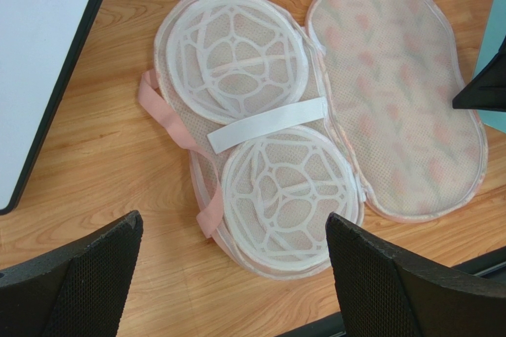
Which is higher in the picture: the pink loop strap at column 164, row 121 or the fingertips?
The pink loop strap at column 164, row 121 is higher in the picture.
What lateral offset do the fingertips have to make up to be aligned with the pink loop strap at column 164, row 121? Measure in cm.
7.1 centimetres to the left or so.
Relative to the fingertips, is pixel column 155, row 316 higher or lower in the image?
Pixel column 155, row 316 is lower in the image.
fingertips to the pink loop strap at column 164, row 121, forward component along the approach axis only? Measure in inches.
The pink loop strap at column 164, row 121 is 6.5 inches ahead.
